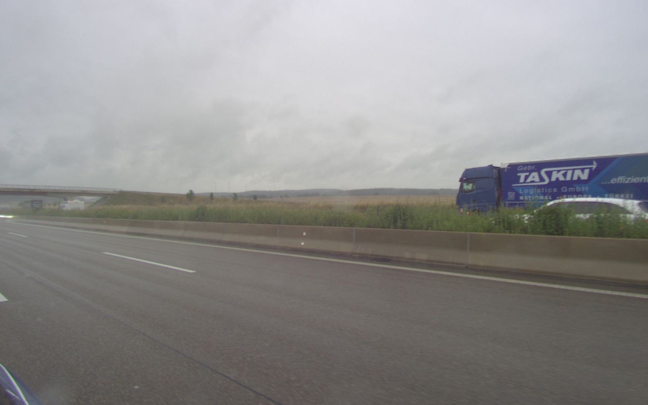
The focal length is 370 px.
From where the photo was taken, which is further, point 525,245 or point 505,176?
point 505,176

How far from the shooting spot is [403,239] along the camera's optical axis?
10.6 m

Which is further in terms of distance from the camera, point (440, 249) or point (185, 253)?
point (185, 253)

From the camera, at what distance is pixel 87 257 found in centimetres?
1107

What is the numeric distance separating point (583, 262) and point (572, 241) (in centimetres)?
43

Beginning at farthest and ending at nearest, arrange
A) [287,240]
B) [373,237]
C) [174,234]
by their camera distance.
[174,234]
[287,240]
[373,237]

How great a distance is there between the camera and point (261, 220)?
15.3 m

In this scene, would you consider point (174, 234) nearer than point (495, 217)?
No

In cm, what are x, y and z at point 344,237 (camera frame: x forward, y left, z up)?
(1189, -64, -109)

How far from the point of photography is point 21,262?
1039cm

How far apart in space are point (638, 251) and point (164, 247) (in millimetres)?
14345

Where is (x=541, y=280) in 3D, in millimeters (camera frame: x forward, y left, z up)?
(8196, -4695, -1629)

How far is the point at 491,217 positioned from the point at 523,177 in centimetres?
1472

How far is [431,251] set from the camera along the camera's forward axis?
998 cm

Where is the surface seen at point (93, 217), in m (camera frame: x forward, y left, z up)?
(28.13, 18.06, -1.17)

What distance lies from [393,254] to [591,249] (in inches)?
177

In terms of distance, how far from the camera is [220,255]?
11852mm

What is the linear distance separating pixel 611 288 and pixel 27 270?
13.0m

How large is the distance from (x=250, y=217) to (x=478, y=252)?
9751 mm

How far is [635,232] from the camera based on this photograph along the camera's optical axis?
25.6ft

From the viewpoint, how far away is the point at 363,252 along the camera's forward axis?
1117 cm

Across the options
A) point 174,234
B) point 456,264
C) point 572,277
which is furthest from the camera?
point 174,234

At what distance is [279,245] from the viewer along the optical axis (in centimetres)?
1357
